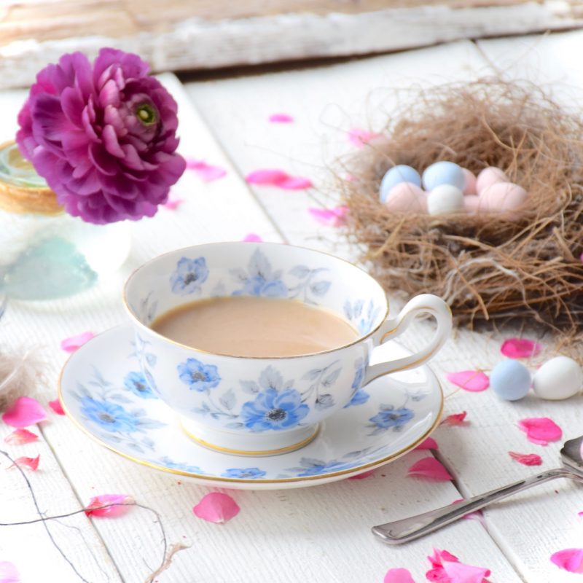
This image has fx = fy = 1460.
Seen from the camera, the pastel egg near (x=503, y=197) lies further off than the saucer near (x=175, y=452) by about 15.6 centimeters.
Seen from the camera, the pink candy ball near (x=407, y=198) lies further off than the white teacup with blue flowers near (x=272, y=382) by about 16.5 centimeters.
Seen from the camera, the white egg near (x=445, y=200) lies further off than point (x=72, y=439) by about 12.0 centimeters.
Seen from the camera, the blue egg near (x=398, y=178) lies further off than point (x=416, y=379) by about 12.5 centimeters.
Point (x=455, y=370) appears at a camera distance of 64.2 centimeters.
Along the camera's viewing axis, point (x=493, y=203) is 71.8 centimeters out.
